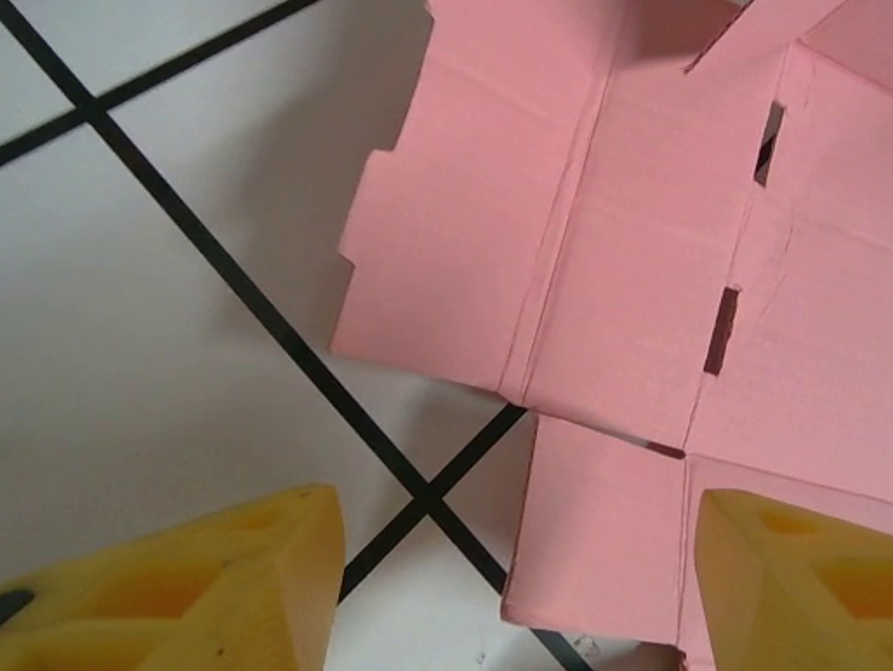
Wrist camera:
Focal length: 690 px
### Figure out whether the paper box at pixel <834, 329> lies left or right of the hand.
right

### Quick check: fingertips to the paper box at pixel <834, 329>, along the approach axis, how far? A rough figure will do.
8 centimetres

